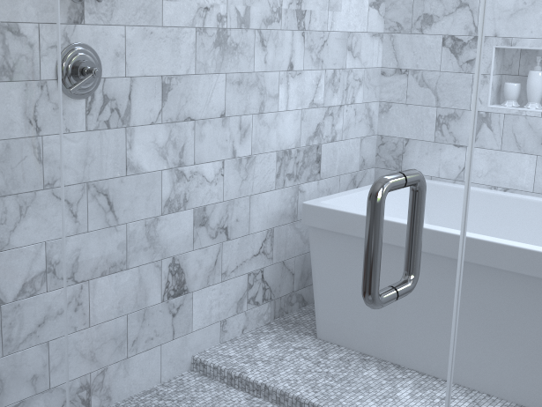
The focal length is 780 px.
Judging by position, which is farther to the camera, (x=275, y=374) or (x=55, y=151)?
(x=55, y=151)

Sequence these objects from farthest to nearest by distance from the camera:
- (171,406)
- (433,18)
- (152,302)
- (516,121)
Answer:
(433,18) → (516,121) → (152,302) → (171,406)

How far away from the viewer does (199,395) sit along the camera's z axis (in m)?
3.70

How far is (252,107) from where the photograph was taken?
4.51m

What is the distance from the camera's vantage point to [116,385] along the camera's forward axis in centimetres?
376

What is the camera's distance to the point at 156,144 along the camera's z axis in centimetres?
416

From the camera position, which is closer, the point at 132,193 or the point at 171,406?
the point at 171,406

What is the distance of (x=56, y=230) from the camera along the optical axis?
12.7 feet

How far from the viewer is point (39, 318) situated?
3.78m

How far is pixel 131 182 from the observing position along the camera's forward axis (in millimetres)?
4044

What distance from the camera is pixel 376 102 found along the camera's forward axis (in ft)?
16.8

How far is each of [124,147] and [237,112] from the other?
2.33 feet

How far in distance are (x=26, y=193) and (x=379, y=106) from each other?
235 cm

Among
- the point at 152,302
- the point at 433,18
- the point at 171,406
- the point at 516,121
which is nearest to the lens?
the point at 171,406

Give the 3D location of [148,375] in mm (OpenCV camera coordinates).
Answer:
(-599, 842, 3818)

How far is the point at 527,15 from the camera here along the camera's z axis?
4920 millimetres

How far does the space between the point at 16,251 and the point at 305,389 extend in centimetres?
157

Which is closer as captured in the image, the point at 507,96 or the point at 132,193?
the point at 132,193

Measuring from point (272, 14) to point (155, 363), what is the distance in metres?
2.20

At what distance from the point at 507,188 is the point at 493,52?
897 mm

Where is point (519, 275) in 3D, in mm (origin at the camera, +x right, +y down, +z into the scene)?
(1238, 358, 3897)

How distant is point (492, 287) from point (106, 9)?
8.32ft

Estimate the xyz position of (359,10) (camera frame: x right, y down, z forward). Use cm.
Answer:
(58, -127, 511)
